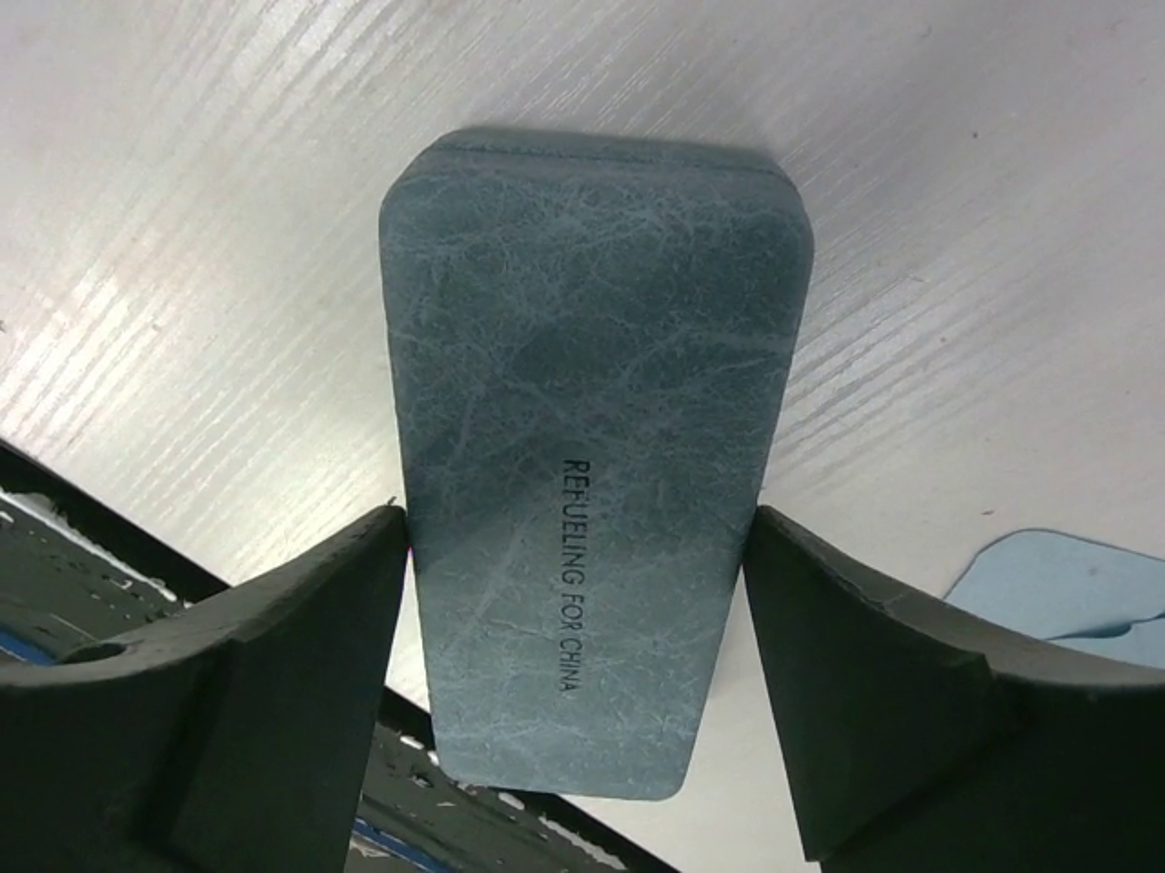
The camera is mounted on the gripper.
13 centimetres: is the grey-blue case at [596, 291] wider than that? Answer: nope
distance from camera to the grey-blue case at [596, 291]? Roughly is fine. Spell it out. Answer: eleven centimetres
